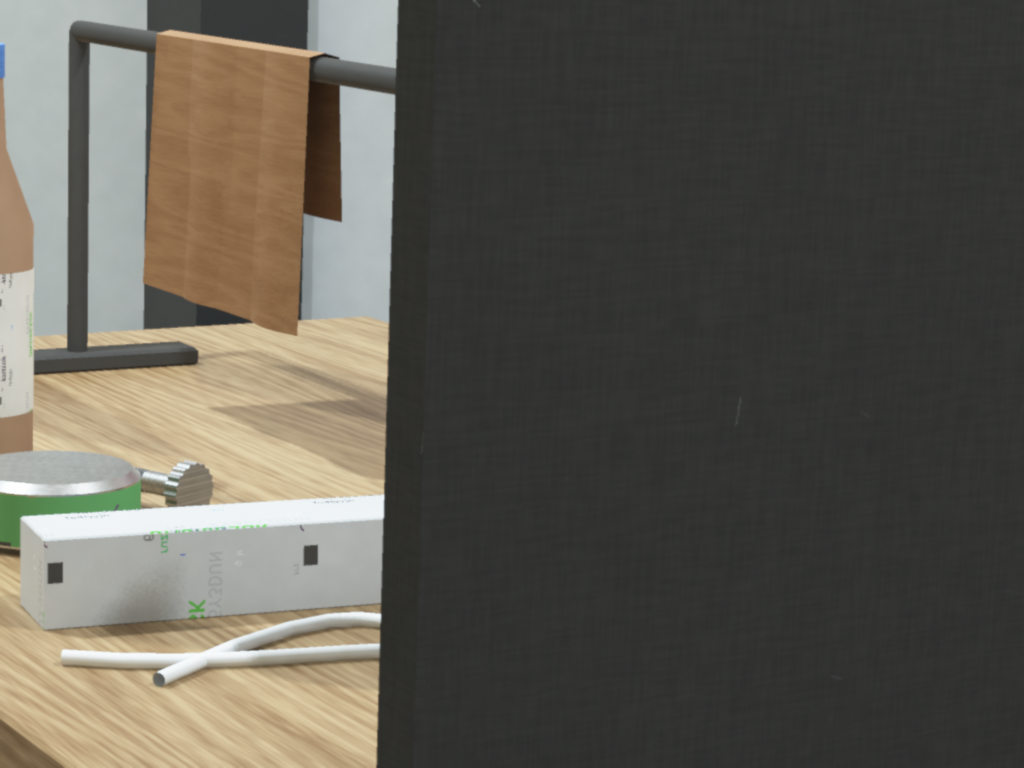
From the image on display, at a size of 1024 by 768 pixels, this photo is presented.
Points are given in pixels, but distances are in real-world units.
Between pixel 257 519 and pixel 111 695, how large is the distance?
148mm

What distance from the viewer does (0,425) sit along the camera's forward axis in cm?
135.2

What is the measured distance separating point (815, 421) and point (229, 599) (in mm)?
444

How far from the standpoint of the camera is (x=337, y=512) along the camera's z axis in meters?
1.168

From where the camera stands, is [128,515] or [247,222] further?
[247,222]

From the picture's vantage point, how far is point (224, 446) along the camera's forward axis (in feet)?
4.898

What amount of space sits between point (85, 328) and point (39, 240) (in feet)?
9.553

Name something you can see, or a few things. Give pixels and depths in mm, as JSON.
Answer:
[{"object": "can", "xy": [61, 488], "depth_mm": 1225}]

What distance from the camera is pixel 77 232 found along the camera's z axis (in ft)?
5.562

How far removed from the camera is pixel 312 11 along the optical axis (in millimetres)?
4516

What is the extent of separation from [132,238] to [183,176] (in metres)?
3.088

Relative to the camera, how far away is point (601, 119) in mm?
701

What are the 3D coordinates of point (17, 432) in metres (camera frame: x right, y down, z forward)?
(-0.258, 0.025, 1.360)

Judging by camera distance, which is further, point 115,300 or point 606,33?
point 115,300

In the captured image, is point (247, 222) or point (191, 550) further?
point (247, 222)

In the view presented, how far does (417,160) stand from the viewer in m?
0.681

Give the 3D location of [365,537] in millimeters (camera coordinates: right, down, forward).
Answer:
(-65, 68, 1161)

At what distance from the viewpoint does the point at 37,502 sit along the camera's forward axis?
1.222 metres
